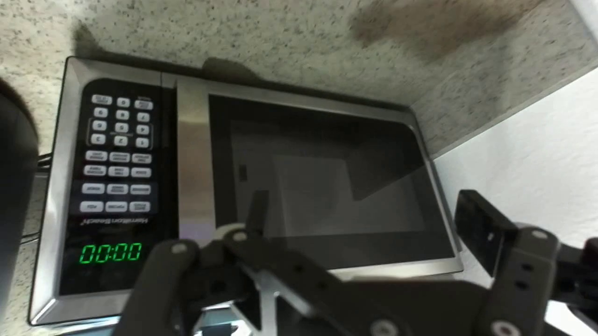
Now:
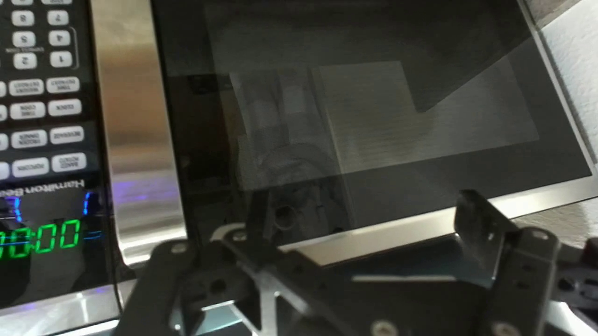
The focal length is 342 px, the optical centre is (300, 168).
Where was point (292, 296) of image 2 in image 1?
on the gripper
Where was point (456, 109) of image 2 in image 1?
[375, 204]
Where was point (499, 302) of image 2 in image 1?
on the gripper
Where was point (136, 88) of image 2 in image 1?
[196, 170]
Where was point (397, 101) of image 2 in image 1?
[340, 194]
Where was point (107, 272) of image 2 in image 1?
hidden
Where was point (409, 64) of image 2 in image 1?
[349, 172]
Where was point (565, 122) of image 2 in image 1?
[441, 221]
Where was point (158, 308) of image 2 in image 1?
on the gripper
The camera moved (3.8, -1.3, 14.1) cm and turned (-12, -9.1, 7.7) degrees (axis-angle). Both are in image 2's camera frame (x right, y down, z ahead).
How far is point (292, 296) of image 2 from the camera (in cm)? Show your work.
Match in image 1: it moves with the camera, so can't triangulate
Depth ~ 8.4 cm
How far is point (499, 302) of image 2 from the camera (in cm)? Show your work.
Match in image 1: it moves with the camera, so can't triangulate
Depth ~ 7.6 cm
